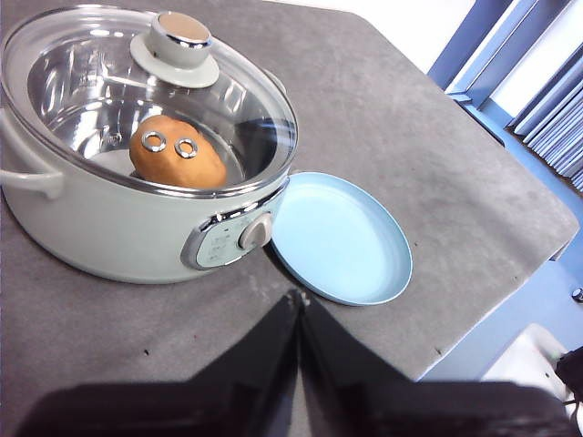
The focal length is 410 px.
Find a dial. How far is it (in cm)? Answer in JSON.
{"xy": [256, 233], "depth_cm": 35.9}
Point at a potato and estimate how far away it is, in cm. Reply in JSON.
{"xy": [175, 153], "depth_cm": 35.5}
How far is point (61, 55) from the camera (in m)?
0.356
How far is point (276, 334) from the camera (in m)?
0.098
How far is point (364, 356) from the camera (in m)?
0.088
